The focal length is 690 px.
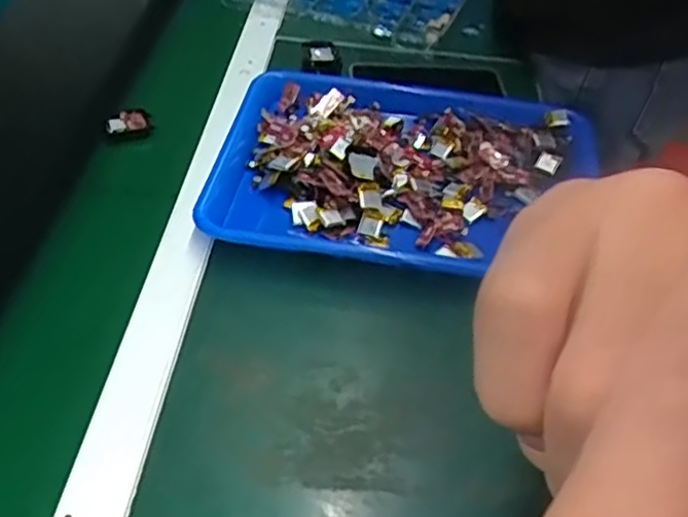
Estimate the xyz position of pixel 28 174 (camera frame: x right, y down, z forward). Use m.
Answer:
(-0.297, -0.079, 0.652)

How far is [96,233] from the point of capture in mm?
595

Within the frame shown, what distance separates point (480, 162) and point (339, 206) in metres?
0.140

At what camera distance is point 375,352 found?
49.6cm

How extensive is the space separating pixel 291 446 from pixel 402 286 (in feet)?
0.512

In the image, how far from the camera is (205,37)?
875 mm

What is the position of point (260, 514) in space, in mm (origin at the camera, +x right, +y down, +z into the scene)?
(-49, 149, 405)

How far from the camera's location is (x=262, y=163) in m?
0.618

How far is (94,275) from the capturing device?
561mm

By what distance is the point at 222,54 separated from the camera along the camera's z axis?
80.8cm

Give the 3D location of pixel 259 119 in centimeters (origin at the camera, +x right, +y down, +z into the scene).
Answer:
(-7.8, -12.8, 64.1)

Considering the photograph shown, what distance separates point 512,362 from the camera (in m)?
0.125

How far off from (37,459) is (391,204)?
1.064 feet

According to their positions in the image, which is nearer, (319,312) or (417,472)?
(417,472)

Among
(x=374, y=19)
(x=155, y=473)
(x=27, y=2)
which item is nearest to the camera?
(x=155, y=473)

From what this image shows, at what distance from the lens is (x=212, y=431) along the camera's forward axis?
1.442 feet

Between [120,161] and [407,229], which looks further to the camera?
[120,161]

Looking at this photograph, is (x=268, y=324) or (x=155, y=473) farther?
(x=268, y=324)

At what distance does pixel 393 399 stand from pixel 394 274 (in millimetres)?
105

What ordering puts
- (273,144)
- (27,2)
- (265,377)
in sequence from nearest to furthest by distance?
(265,377)
(273,144)
(27,2)

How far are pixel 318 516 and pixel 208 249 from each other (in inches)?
8.77

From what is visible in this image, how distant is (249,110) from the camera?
2.078ft

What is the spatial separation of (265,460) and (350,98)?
13.94 inches
